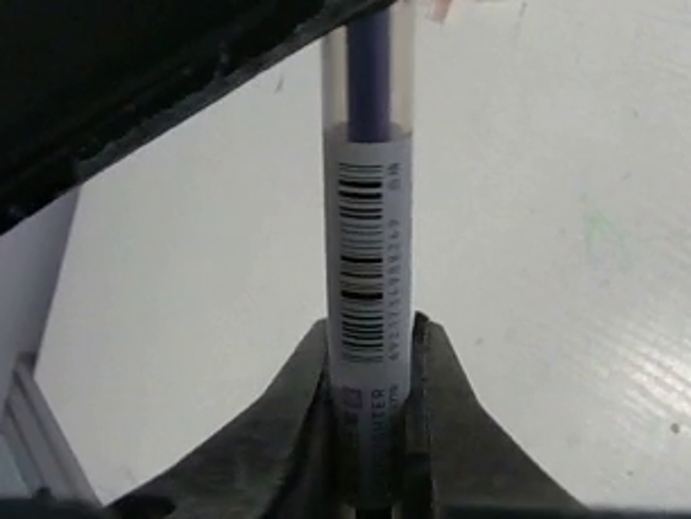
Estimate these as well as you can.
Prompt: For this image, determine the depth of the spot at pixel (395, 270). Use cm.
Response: Roughly 10.1 cm.

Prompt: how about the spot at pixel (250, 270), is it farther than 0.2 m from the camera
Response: Yes.

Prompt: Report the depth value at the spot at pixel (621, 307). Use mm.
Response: About 289 mm from the camera.

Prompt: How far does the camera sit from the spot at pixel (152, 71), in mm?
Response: Around 81 mm.

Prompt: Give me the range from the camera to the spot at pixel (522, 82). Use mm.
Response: Maybe 331 mm.

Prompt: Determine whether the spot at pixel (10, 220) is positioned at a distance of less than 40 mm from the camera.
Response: No.

